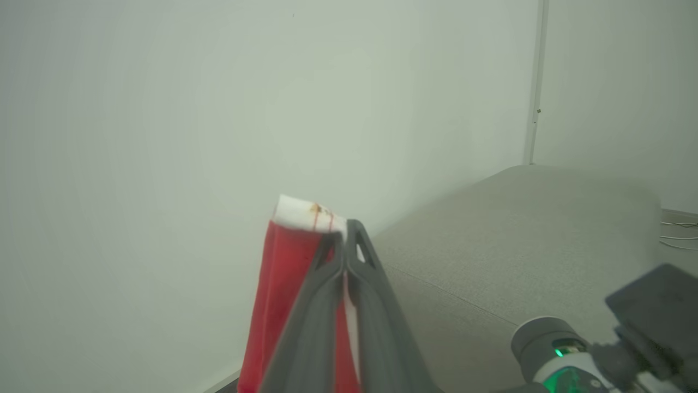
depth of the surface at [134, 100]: 443 millimeters
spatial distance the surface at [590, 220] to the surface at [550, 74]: 951 millimeters
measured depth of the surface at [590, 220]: 707 millimeters
